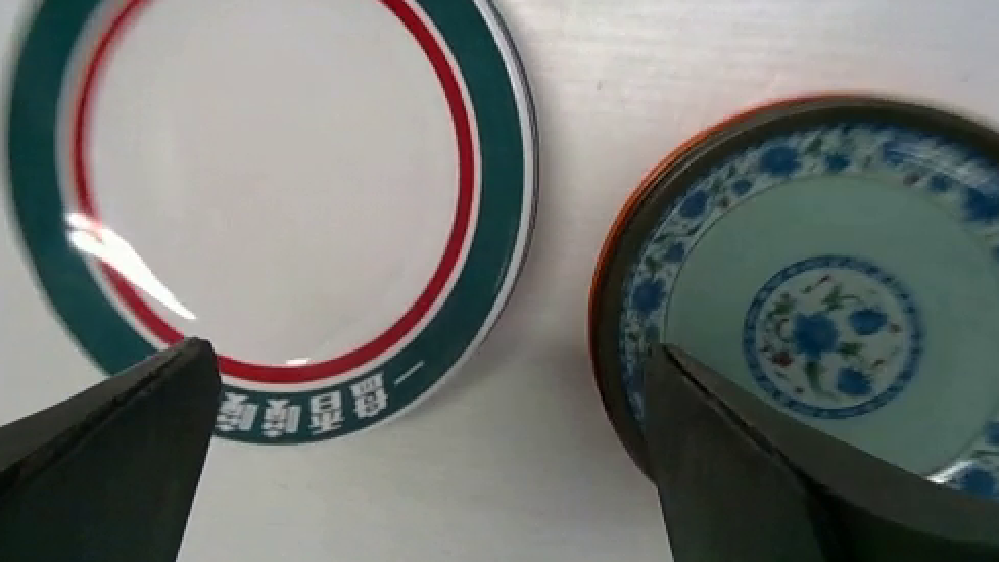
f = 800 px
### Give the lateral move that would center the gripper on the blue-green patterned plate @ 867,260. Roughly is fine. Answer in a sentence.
The side offset from the fingertips to the blue-green patterned plate @ 867,260 works out to 0.13 meters to the right.

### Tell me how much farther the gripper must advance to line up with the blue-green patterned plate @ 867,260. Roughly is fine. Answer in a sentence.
The along-axis distance from the fingertips to the blue-green patterned plate @ 867,260 works out to 0.08 meters.

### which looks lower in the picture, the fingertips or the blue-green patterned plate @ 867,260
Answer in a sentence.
The fingertips are lower in the picture.

